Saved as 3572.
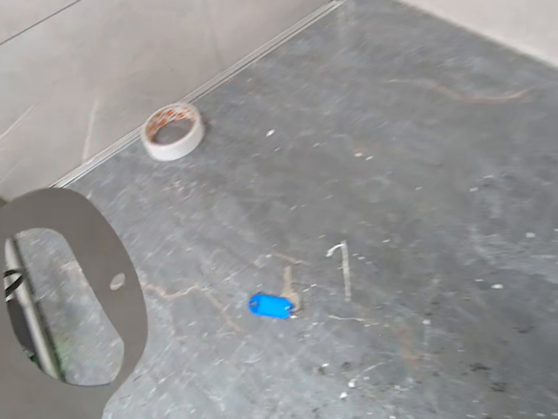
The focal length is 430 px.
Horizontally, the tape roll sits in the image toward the left.
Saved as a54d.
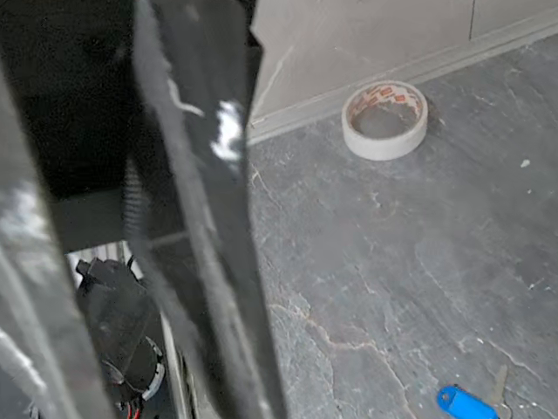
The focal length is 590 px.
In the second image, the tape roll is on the right.
